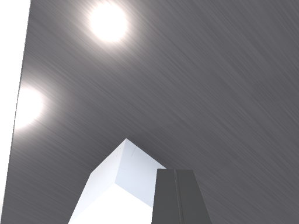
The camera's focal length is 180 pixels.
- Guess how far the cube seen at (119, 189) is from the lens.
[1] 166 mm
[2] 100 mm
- [2]
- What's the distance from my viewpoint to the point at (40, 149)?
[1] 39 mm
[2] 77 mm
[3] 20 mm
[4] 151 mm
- [4]
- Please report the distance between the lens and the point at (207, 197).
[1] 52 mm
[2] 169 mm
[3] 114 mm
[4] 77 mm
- [2]
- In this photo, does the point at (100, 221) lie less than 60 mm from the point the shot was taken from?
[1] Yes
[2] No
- [2]
